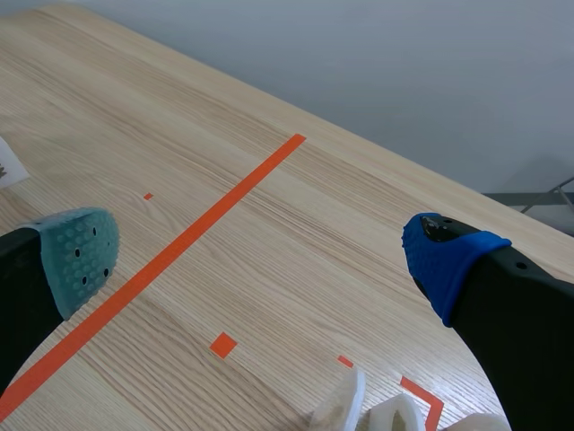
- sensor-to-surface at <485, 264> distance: 8.2 centimetres
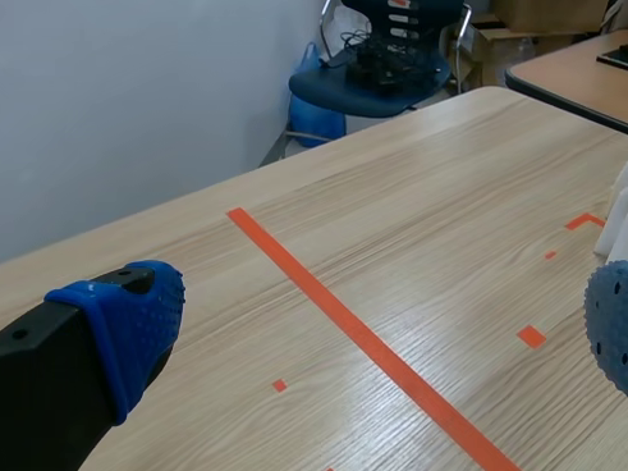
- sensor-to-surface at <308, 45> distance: 219.2 centimetres
